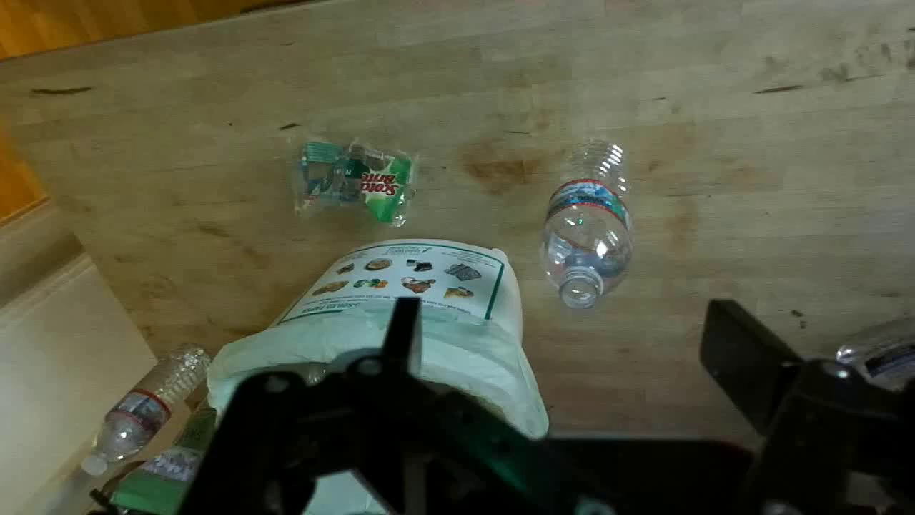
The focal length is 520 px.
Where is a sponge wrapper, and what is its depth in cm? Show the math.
Position in the image: (357, 179)
Edges: (296, 173), (411, 190)
Size in pixels = √((411 − 296)² + (190 − 173)²) = 116 px
Real size ≈ 12.2 cm
Distance from the camera = focal length × real size ÷ size in pixels = 520 × 12.2 ÷ 116 = 54.7 cm
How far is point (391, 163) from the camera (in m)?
0.516
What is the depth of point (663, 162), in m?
0.466
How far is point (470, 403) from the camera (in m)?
0.096
